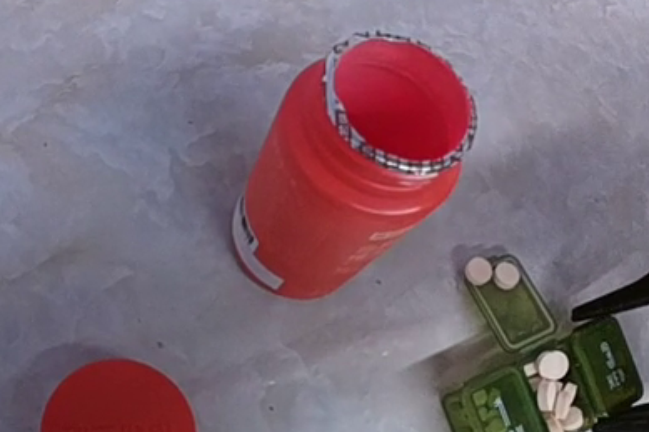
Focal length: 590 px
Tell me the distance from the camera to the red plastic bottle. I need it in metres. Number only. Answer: 0.142
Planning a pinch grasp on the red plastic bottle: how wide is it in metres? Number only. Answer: 0.048
